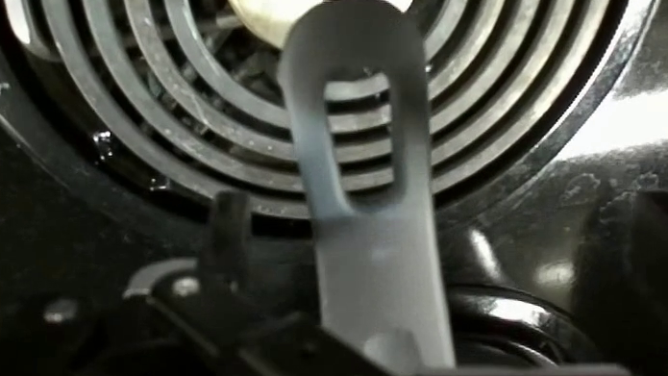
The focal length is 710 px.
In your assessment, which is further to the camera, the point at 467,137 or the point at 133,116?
the point at 467,137

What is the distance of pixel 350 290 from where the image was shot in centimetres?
17.2

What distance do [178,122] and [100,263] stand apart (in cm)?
7.4

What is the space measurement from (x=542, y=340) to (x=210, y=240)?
243 mm

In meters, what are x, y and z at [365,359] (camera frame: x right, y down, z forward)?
(0.004, 0.022, 0.092)

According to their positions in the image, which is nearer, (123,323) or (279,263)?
(123,323)

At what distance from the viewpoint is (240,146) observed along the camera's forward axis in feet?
0.823

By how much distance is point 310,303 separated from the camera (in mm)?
303

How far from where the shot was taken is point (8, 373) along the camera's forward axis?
0.306ft

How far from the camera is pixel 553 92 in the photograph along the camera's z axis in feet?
0.855

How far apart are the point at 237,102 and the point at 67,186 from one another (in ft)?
0.226

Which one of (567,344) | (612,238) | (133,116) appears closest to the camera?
(133,116)

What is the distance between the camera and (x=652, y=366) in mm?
361

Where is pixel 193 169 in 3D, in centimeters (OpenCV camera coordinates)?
(-5.0, -0.7, 25.1)

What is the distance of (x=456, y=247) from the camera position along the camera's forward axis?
303mm

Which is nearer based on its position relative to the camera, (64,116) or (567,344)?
(64,116)

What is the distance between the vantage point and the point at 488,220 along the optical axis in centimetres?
29.8

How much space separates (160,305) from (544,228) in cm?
22.7

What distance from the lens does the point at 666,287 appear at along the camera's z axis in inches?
5.77

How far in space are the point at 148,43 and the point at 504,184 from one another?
0.481 feet

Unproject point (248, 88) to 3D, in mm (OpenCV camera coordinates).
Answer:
(-29, -34, 239)

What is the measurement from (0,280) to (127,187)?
0.225 feet

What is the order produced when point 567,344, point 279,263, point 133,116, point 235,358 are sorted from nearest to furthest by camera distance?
point 235,358 → point 133,116 → point 279,263 → point 567,344
